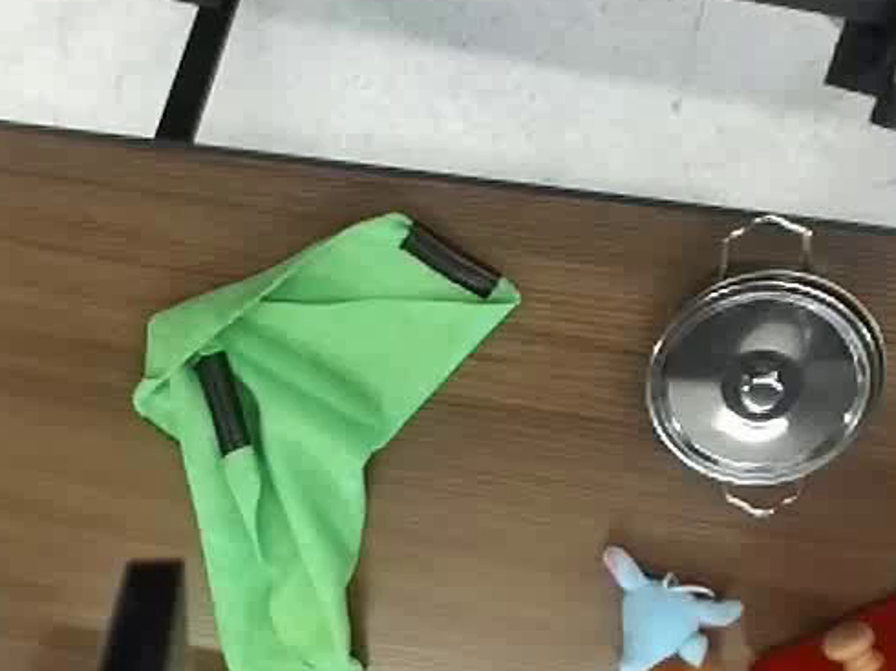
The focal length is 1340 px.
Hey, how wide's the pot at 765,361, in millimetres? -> 96 millimetres
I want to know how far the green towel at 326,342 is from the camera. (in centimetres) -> 66.5 centimetres
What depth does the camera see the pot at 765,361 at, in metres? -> 0.591 metres
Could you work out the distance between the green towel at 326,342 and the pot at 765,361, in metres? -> 0.208 metres
